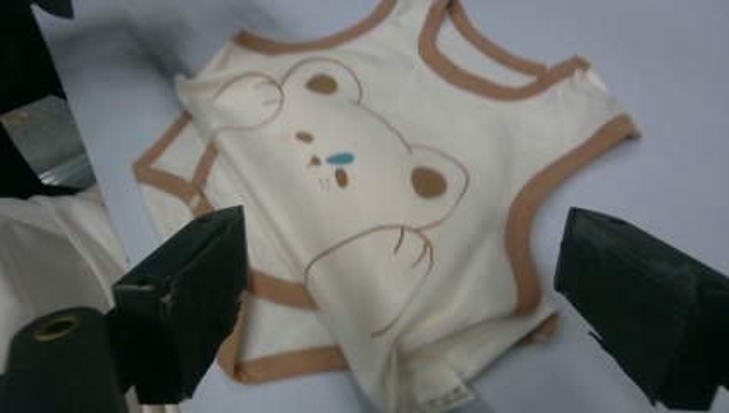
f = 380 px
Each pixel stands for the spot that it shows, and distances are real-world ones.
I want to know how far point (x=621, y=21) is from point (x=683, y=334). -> 11.5 inches
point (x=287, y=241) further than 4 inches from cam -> yes
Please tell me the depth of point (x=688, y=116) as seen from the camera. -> 8.4 inches
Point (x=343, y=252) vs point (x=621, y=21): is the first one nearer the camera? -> yes
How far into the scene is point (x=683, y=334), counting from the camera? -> 2.4 inches
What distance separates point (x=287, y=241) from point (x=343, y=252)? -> 1.2 inches
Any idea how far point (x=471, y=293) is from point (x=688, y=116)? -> 6.7 inches
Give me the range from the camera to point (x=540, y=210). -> 7.7 inches
